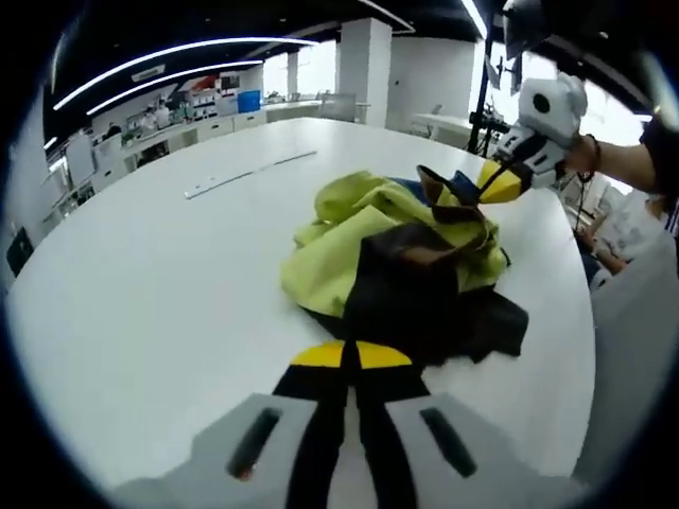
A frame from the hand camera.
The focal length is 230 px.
Operator: Give me the direct distance from the crumpled garment @ 410,249 to the pale strip @ 249,173. (in centimeters)
Robot: About 36.0 cm apart.
Operator: the spot at pixel 178,226 further than 40 cm from cam
Robot: No
Operator: How much distance lies between the spot at pixel 390,113 and the round white table @ 159,286, point to point (centimeters)?
Robot: Close to 561.3 cm.
Operator: Find the depth of the spot at pixel 253,175. (in centimeters)
Robot: Roughly 36.7 cm from the viewpoint.
Operator: Check which of the round white table @ 159,286 and the crumpled garment @ 410,249 is farther from the camera.
Robot: The round white table is further away.
Operator: From where this photo was taken, how far away is the spot at pixel 390,113 (centimeters)?
Robot: I'd say 457.0 cm.
Operator: Quick one: depth of the pale strip @ 249,173 (centimeters)?
Robot: It's 37.5 cm away.
Operator: Check whether the distance from the camera to the spot at pixel 289,188 is below 50 cm.
Robot: Yes
